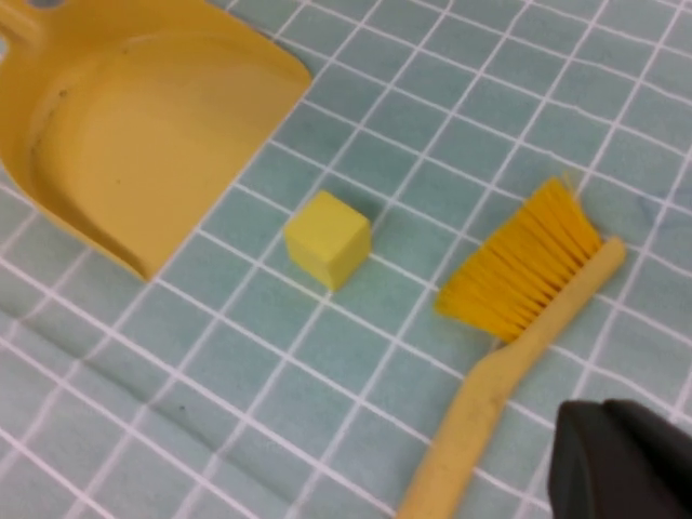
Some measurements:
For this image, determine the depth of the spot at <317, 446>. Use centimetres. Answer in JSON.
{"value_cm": 33.5}

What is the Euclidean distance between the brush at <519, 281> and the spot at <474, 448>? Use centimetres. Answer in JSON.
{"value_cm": 9.6}

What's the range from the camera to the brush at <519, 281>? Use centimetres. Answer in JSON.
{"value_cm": 35.6}

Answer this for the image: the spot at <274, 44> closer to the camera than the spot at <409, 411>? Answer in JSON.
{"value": false}

